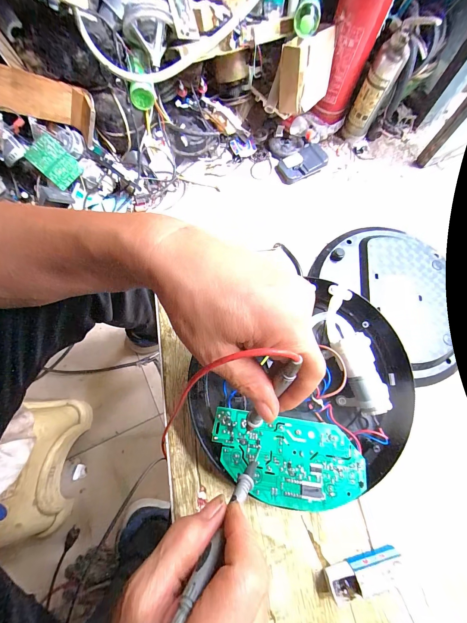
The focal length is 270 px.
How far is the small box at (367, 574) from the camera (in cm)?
25.3
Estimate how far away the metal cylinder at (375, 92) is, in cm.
90.0
